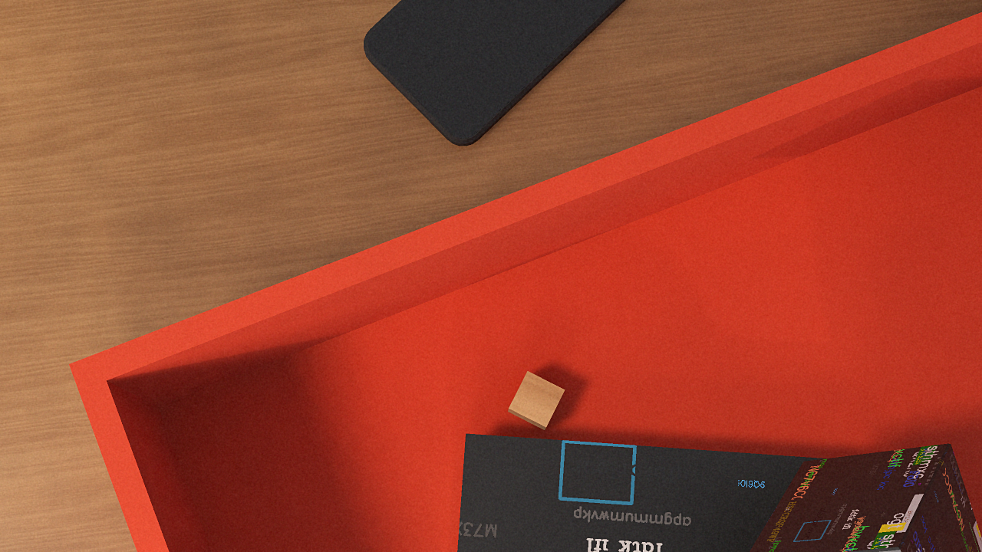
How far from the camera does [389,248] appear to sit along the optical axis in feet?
2.31

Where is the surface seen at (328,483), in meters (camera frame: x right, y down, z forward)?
(-0.070, 0.089, 0.807)

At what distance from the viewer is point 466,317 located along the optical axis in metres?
0.82

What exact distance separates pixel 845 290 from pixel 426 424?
0.631 ft

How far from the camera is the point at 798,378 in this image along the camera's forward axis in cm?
81.7

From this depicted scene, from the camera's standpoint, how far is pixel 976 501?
810 mm

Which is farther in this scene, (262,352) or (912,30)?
(912,30)

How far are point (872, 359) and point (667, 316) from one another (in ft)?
0.30

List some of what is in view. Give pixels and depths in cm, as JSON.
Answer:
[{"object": "cube", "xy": [535, 400], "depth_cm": 79.6}]

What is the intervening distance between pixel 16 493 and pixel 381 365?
0.545ft

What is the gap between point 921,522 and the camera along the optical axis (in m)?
0.69

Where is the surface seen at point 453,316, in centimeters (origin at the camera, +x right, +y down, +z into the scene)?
(-1.6, 1.8, 81.9)

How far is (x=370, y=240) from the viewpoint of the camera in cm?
82.7

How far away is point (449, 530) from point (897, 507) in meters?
0.20

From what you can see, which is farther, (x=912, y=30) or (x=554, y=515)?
(x=912, y=30)

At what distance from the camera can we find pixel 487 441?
0.79 meters

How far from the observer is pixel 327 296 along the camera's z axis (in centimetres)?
70.4
